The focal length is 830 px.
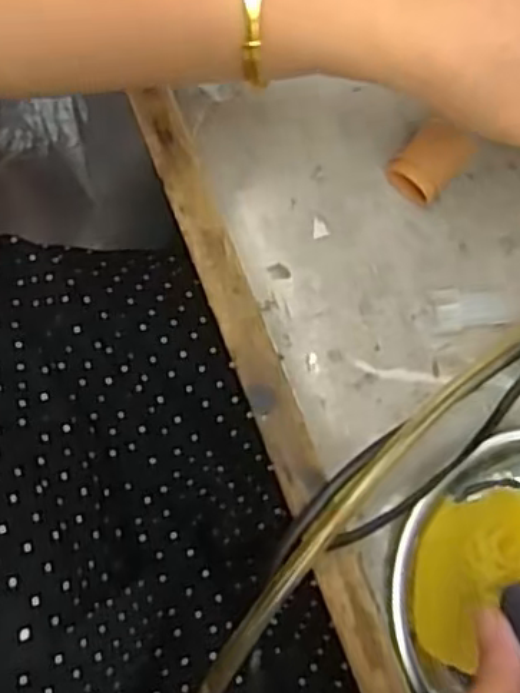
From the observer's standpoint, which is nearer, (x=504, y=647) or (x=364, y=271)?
(x=504, y=647)

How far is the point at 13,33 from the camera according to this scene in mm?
285

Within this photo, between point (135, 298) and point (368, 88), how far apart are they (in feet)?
0.609

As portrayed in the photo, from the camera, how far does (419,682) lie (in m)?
0.340

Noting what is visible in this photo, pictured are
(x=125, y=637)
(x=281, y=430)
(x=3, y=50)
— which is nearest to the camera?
(x=3, y=50)

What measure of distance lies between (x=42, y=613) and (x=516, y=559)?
191mm

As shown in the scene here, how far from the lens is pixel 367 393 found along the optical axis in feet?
1.223

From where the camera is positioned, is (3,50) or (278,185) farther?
(278,185)

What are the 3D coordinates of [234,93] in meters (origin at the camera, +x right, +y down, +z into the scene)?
(-0.013, -0.123, 0.390)

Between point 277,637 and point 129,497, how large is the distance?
112mm

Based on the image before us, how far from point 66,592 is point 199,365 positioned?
5.90 inches

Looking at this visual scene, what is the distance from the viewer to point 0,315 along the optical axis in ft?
1.464

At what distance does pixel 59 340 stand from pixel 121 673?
16.0 cm

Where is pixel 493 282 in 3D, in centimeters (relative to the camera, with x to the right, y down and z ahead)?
(10.7, -3.0, 37.4)

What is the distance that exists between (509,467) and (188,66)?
0.213 metres

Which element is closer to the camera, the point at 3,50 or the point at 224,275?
the point at 3,50

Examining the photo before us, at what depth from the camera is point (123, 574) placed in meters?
0.422

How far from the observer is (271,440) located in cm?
35.0

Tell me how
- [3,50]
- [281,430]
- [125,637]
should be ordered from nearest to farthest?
[3,50] < [281,430] < [125,637]

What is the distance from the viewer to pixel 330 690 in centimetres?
46.2

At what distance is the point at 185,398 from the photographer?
0.470 metres

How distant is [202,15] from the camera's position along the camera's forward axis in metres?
0.283

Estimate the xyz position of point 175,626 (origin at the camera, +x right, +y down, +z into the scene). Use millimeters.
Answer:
(-43, 142, 462)
